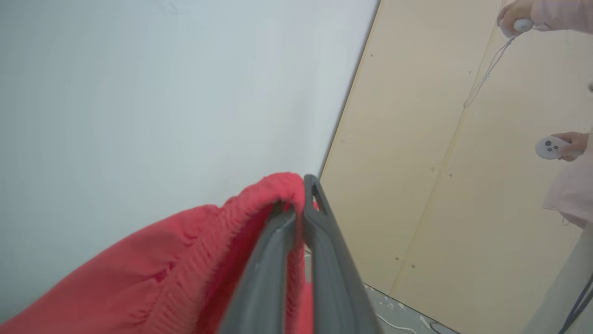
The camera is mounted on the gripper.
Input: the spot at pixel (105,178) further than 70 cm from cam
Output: No
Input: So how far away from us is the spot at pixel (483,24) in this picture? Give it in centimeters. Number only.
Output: 75.9
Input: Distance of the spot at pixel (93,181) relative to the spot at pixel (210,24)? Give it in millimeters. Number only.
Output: 411
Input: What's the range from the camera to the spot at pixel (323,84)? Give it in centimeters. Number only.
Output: 96.4
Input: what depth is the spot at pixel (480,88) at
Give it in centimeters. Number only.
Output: 77.2
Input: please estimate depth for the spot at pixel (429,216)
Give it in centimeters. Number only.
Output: 85.4
